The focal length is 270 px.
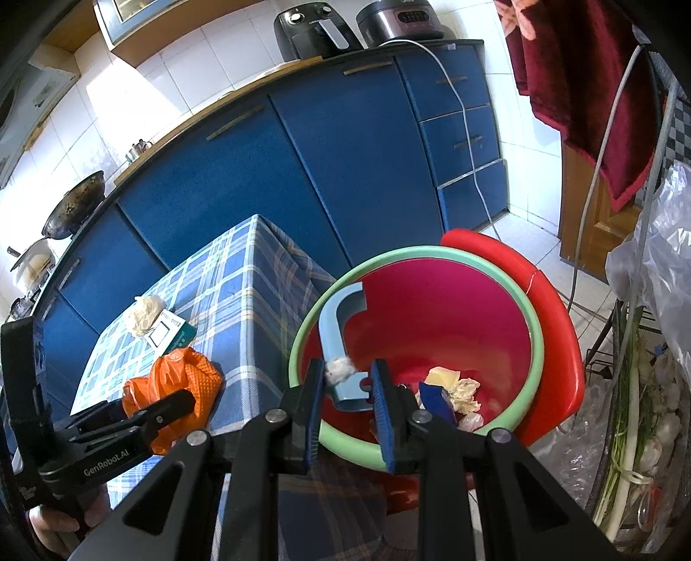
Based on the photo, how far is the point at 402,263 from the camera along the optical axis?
0.32 metres

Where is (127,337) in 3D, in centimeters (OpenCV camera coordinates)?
(-38.6, 6.7, 34.6)

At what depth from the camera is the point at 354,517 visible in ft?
0.58

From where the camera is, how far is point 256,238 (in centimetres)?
36.2

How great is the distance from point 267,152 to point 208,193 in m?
0.17

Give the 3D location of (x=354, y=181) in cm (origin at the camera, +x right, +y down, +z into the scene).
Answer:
(2.3, -33.1, 68.8)

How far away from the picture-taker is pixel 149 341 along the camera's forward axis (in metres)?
0.25

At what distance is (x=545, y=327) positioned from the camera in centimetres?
19.2

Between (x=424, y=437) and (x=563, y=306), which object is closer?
(x=424, y=437)

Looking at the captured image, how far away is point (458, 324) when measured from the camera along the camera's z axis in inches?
13.40

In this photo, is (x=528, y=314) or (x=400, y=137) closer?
(x=528, y=314)

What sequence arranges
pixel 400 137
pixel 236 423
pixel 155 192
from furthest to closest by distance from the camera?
pixel 400 137, pixel 155 192, pixel 236 423

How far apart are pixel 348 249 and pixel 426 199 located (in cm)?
31.9

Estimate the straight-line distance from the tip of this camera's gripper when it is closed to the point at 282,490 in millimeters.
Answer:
93

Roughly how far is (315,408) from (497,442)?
2.39 inches

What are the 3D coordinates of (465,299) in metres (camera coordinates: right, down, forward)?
(0.147, 0.000, 0.303)

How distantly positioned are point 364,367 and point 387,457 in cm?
30.7

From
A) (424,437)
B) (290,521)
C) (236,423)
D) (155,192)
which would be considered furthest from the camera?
(155,192)

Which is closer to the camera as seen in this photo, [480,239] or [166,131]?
[480,239]

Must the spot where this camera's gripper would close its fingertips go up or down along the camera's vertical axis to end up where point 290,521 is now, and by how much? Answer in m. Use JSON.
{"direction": "down", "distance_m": 0.098}

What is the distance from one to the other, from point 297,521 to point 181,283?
38.8cm

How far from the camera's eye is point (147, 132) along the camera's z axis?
27.05 inches

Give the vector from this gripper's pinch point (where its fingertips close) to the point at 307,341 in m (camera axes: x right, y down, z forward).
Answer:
(-0.042, 0.008, 0.145)

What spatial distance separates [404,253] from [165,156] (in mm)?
591

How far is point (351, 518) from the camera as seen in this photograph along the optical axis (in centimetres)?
17.3

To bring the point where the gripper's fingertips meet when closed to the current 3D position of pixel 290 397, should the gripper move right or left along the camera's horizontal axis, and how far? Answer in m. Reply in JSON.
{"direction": "left", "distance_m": 0.022}

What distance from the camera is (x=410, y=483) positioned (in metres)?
0.31
